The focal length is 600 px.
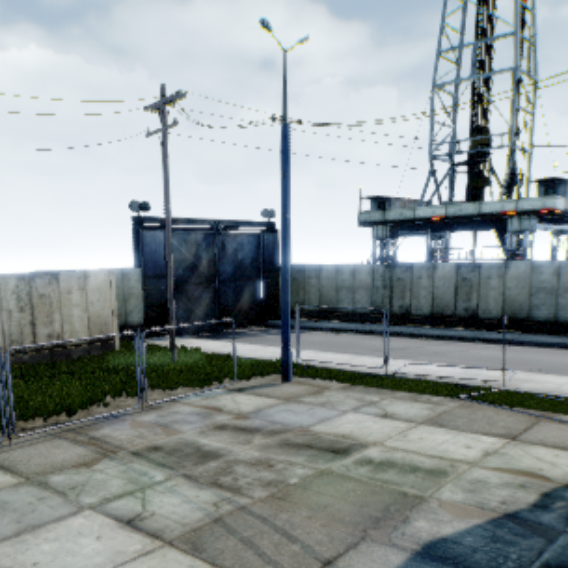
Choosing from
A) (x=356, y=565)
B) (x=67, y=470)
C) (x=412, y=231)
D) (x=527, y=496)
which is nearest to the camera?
(x=356, y=565)

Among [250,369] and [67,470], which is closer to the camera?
[67,470]

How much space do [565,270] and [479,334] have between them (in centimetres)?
465

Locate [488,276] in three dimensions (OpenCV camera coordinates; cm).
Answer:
(1023, -8, 3192)

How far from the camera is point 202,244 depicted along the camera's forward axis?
1320 inches

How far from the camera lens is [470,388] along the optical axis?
60.8ft

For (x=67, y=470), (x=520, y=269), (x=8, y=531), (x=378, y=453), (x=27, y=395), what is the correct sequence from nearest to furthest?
(x=8, y=531)
(x=67, y=470)
(x=378, y=453)
(x=27, y=395)
(x=520, y=269)

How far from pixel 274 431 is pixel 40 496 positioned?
566 centimetres

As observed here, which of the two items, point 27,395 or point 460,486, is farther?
point 27,395

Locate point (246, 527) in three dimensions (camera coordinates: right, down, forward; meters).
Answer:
(-0.55, 3.64, 8.39)

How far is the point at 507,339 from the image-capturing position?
2838cm

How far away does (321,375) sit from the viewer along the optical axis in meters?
20.4

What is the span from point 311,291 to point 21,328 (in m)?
20.7

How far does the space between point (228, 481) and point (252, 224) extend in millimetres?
27976

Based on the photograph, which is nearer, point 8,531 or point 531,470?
point 8,531

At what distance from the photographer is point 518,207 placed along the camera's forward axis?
130 feet

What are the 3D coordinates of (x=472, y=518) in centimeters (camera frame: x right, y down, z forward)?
(283, 358, 887)

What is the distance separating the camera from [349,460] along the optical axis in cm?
1145

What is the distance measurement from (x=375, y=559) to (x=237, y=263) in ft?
95.0

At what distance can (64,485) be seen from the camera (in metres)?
9.99

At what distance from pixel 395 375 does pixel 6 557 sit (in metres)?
14.8

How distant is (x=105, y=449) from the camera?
39.5 feet

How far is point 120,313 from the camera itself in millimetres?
28926
